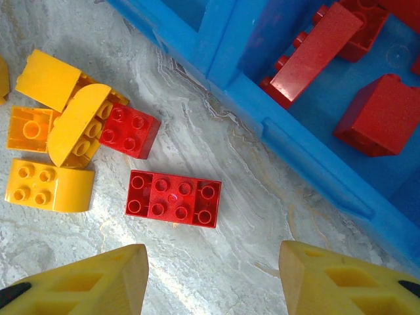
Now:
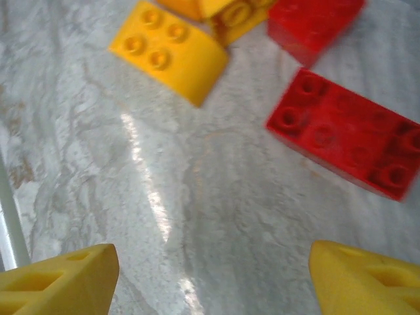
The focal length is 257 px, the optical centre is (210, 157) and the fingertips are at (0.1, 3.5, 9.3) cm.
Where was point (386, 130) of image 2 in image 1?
[192, 190]
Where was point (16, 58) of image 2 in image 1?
out of view
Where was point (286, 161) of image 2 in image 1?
[155, 223]
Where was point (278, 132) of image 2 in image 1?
[134, 215]
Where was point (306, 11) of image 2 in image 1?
[120, 133]
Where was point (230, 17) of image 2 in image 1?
[78, 151]
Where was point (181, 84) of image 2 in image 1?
[65, 206]
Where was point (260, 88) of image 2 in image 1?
[120, 182]
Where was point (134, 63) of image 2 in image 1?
[27, 205]
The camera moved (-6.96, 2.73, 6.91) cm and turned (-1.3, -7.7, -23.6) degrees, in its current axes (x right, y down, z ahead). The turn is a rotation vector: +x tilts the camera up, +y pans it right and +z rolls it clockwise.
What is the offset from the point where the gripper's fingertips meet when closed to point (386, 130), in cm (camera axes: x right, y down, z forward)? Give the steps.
Match in image 1: (192, 190)
Lens distortion: small
With the camera's turn undone = (192, 190) rotated by (1.3, 7.7, 23.6) degrees = (215, 181)
Shift in x = 215 - 386 = -171 px
Pixels from centre = 215 - 210 = 5 px
Depth = (focal length * move right - pixels from centre * move ahead) / shift = (257 * (-6.96) - 5 * 6.91) / (-171) = (-1788.72 - 34.55) / (-171) = -1823.27 / (-171) = 10.7 cm
Right of the camera = (x - centre x) * depth / focal length = (386 - 210) * 10.7 / 257 = 7.3 cm
Down from the camera = (y - centre y) * depth / focal length = (130 - 157) * 10.7 / 257 = -1.1 cm
Offset = (right, down, depth) - fingertips = (7.3, -1.1, 10.7) - (0.1, 3.5, 9.3) = (7.2, -4.6, 1.4) cm
Between the fingers? no
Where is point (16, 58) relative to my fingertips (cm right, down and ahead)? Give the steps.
Match in image 1: out of view, so can't triangulate
Estimated depth ≈ 16.7 cm
Right of the camera ≈ -12.8 cm
Down from the camera ≈ -6.5 cm
Offset = (right, down, depth) - fingertips = (-12.8, -6.5, 16.7) - (0.1, 3.5, 9.3) = (-12.9, -10.0, 7.4) cm
Between the fingers? no
